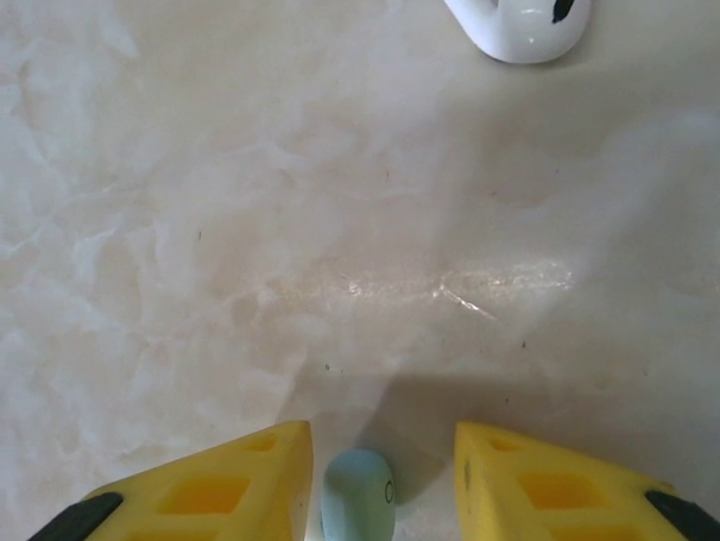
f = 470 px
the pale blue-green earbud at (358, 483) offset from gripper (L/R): left: 5 millimeters
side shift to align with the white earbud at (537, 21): right: 23 millimeters
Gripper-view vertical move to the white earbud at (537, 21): up
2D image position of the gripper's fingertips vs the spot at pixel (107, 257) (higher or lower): lower
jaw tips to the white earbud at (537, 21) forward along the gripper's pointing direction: 10 millimeters
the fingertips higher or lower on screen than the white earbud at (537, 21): lower
